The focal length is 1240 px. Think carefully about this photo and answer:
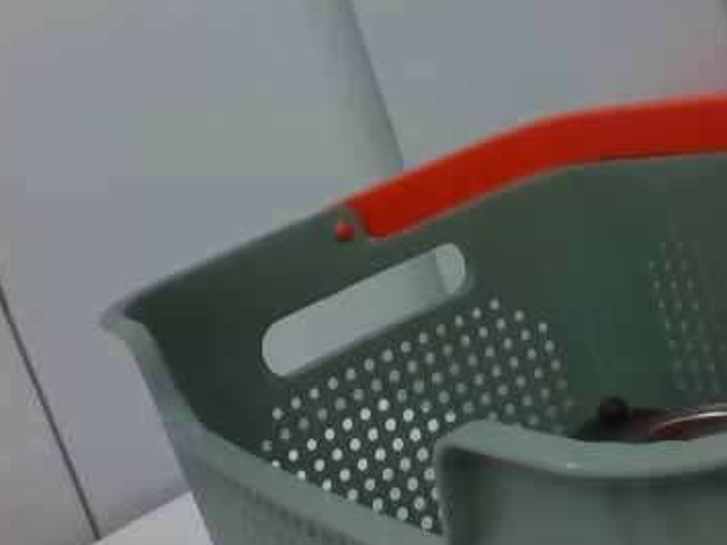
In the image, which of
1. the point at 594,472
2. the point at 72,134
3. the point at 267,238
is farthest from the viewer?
the point at 72,134

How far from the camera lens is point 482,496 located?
0.263 meters

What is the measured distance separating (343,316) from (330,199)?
0.087 meters

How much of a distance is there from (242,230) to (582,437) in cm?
35.9

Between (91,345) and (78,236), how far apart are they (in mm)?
74

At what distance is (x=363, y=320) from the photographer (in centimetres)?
92.7

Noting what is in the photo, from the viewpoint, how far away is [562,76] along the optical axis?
65.8cm

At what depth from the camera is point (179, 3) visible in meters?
0.842

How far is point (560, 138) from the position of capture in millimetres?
600

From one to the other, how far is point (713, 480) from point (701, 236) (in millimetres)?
354

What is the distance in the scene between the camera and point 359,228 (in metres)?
0.578

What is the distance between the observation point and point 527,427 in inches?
24.17

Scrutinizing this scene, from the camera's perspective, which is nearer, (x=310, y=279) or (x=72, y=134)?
(x=310, y=279)

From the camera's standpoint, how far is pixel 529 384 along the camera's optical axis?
2.012 ft

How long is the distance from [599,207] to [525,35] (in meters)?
0.129

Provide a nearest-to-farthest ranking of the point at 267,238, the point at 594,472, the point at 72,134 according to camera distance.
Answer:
the point at 594,472 < the point at 267,238 < the point at 72,134

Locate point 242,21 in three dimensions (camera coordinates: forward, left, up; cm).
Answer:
(86.3, 8.4, 17.5)

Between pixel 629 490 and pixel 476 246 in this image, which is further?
pixel 476 246

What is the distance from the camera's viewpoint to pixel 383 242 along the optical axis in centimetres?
58.2

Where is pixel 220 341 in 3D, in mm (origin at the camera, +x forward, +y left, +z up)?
(544, 62, -30)

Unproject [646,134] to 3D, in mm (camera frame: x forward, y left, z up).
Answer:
(560, -129, 63)

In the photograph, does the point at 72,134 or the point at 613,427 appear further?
the point at 72,134

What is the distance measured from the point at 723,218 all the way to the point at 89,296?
0.459m
